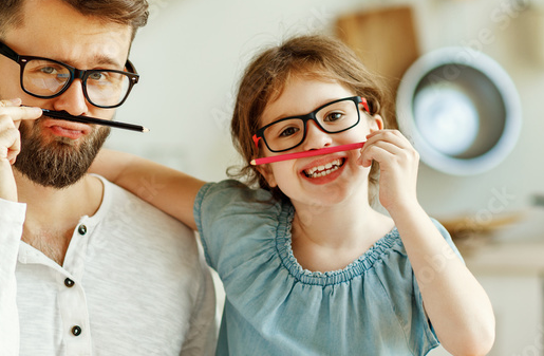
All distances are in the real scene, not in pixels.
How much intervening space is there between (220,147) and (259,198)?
65.9 inches

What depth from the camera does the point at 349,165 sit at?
55.8 inches

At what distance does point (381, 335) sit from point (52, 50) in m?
0.66

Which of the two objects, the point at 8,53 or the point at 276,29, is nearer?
the point at 8,53

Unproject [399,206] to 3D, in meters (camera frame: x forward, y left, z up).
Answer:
(1.30, -0.18, -0.04)

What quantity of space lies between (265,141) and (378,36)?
6.06ft

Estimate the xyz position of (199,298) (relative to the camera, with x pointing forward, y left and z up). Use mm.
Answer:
(1614, 131, -216)

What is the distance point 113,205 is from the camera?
1.57 m

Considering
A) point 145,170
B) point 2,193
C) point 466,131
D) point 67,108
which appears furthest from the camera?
point 466,131

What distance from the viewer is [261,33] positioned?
3.25m

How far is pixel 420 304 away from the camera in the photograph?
1.36 metres

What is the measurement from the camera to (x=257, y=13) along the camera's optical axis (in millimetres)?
3248

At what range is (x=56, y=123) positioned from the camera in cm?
140

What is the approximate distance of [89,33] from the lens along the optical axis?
55.4 inches

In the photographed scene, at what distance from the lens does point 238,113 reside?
1599 millimetres

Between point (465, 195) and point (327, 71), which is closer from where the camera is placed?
point (327, 71)

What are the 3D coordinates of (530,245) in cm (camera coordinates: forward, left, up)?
(300, -83, -22)

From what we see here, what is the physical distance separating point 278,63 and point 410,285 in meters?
0.43

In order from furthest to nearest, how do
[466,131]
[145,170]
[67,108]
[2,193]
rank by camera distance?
[466,131]
[145,170]
[67,108]
[2,193]

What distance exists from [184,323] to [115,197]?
25cm

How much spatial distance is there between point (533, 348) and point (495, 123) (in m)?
0.87

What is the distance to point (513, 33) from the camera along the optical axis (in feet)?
10.8

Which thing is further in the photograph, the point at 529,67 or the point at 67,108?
the point at 529,67
